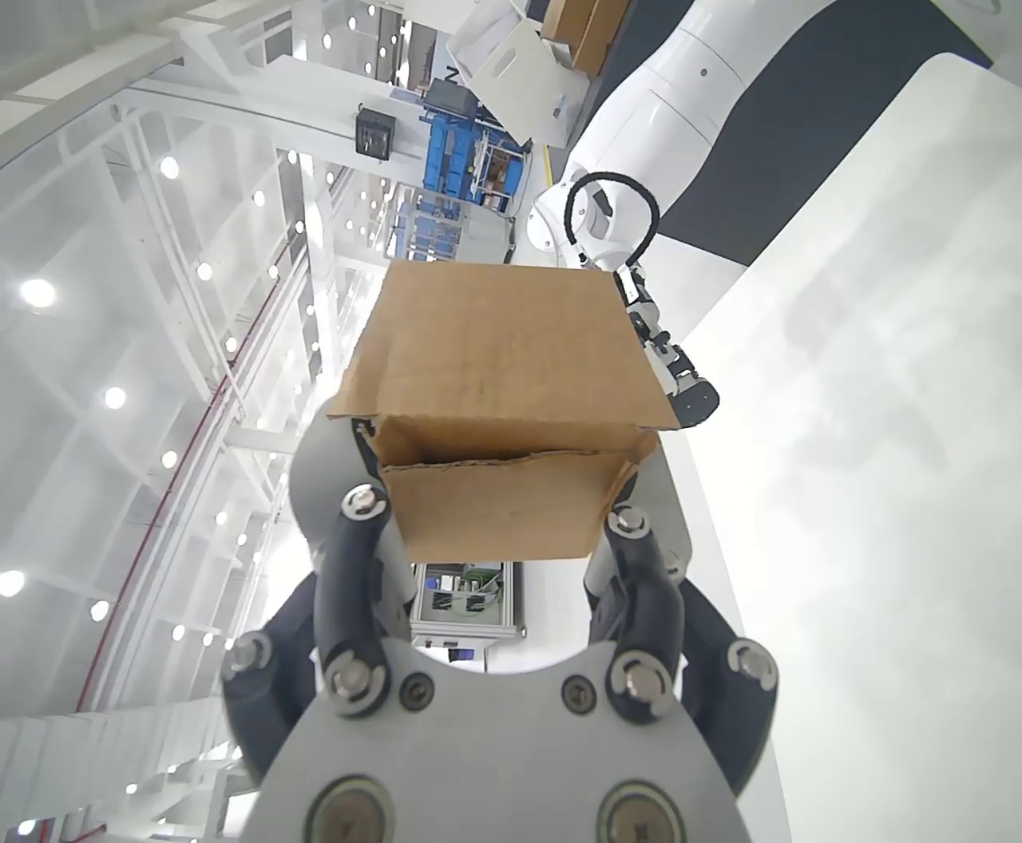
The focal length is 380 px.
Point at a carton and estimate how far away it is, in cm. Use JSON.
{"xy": [497, 376], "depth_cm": 9.7}
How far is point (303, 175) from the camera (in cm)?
663.4
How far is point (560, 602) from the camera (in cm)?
253.2
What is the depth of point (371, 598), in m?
0.07
